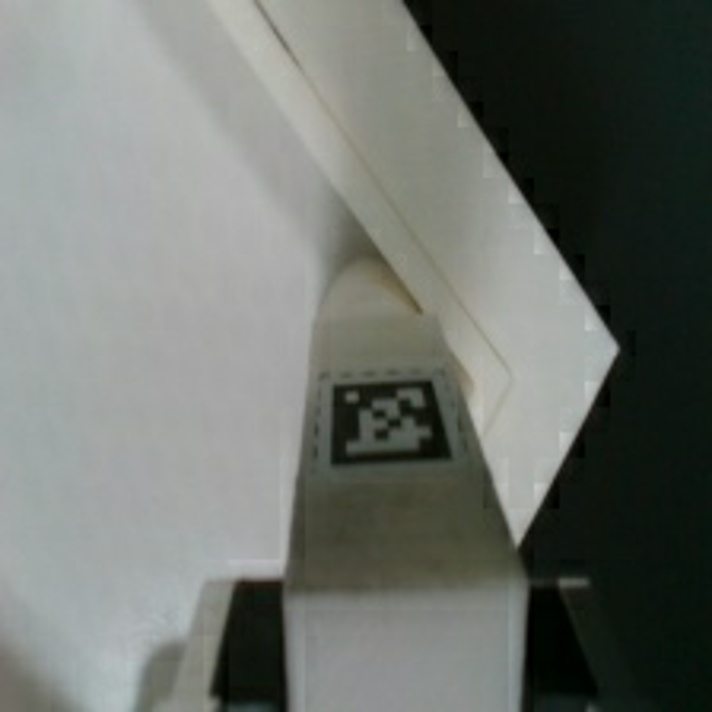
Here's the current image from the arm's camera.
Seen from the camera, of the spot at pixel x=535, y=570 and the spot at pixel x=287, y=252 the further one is the spot at pixel x=535, y=570.
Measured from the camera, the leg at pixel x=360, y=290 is fourteen centimetres away.
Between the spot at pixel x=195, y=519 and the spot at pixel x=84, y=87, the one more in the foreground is the spot at pixel x=84, y=87.
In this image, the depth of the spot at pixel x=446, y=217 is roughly twelve centimetres.
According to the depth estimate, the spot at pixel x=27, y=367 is fifteen centimetres from the camera.
